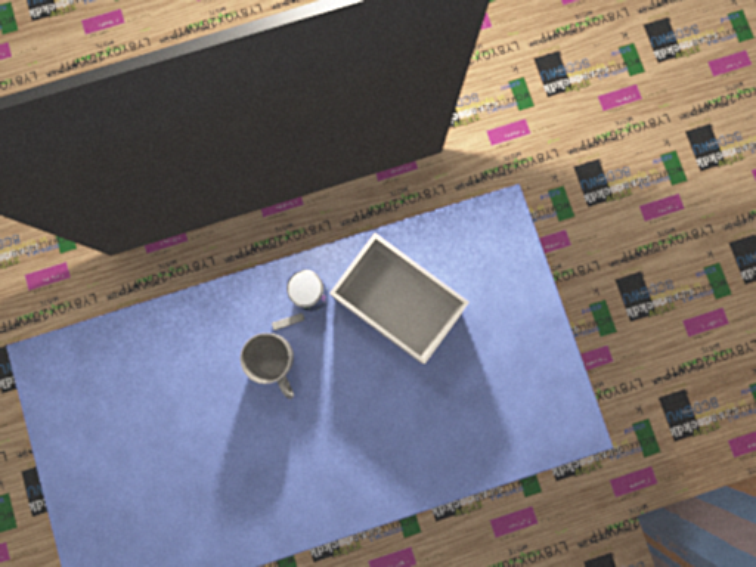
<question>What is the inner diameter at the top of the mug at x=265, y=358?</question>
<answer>0.085 m</answer>
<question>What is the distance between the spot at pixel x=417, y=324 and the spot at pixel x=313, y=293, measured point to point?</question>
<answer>0.230 m</answer>
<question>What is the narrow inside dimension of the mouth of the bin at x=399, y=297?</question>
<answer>0.123 m</answer>
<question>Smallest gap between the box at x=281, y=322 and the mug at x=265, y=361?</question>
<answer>0.014 m</answer>
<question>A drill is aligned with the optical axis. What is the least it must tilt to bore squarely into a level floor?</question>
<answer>7°</answer>
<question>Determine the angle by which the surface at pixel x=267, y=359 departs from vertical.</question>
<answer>89°</answer>
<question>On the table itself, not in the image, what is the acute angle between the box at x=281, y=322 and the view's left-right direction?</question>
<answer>19°</answer>
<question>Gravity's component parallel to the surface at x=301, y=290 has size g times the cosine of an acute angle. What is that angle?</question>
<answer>90°</answer>
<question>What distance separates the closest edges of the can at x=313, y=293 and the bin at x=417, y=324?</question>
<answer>0.013 m</answer>
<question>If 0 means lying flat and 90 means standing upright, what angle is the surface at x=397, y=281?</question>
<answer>0°</answer>
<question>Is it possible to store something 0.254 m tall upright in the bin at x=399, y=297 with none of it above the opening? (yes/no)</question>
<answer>No</answer>
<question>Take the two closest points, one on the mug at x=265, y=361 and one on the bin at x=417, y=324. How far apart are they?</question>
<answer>0.118 m</answer>
